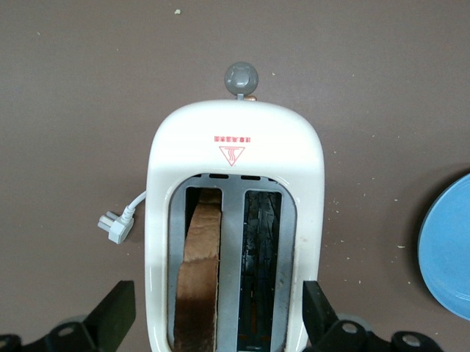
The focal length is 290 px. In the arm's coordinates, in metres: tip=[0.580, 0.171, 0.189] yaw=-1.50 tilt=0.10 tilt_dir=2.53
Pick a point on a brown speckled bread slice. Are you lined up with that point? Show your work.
Brown speckled bread slice: pixel (198, 279)
Spot straight below the gripper: (219, 286)
Offset right in the image ≈ -0.007 m
Offset up in the image ≈ 0.018 m
Image right, in the arm's axes = (cos(yaw), sin(yaw)) = (cos(-1.50), sin(-1.50)) = (0.071, -0.997)
Image up, in the arm's axes = (-sin(yaw), cos(yaw)) = (0.997, 0.071)
Move = offset right * image right + offset up * image up = -0.007 * (0.071, -0.997) + 0.018 * (0.997, 0.071) = (0.017, 0.008) m
Goal = tip + move = (0.580, 0.171) + (0.017, 0.008) = (0.597, 0.179) m
Length of the move = sqrt(0.017^2 + 0.008^2) = 0.019 m
Lined up (within 0.02 m)? 0.019 < 0.02, so yes
